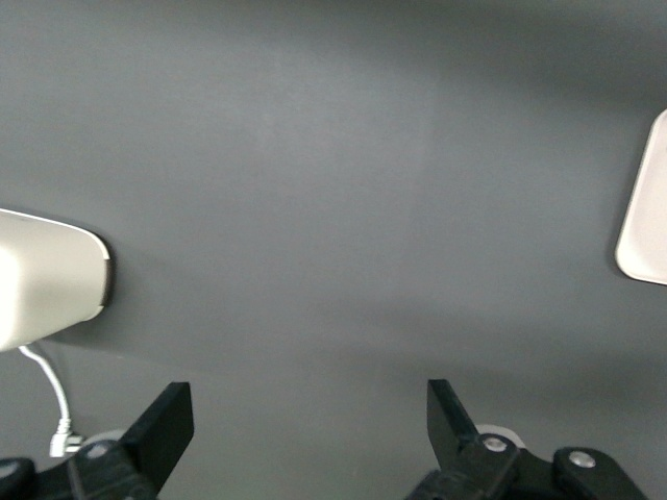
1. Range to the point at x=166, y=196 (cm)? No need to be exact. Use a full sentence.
The z-distance from the camera to the point at x=166, y=196 is 56cm.
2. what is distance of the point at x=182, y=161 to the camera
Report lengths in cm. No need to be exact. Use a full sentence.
The camera sees the point at x=182, y=161 at a depth of 55cm.
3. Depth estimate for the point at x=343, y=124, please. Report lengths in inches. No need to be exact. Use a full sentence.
Looking through the camera, the point at x=343, y=124 is about 21in away.
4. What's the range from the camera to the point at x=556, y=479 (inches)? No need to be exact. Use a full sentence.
The camera is separated from the point at x=556, y=479 by 4in.
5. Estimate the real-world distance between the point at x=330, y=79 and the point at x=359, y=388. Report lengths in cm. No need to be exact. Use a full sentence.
The vector from the point at x=330, y=79 to the point at x=359, y=388 has a length of 42cm.
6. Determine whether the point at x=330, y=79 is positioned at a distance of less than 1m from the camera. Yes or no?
Yes
